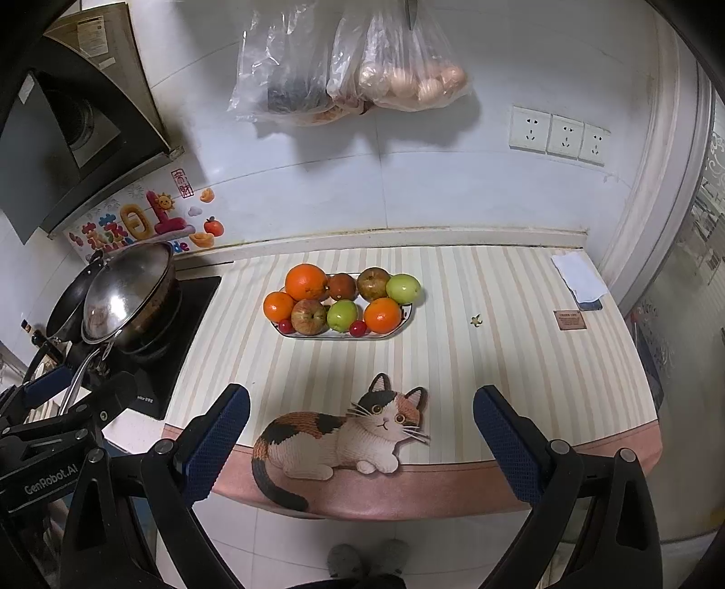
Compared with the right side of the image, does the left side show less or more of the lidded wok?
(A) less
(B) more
(B) more

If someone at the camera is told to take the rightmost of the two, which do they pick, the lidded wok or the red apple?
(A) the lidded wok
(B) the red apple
(B) the red apple

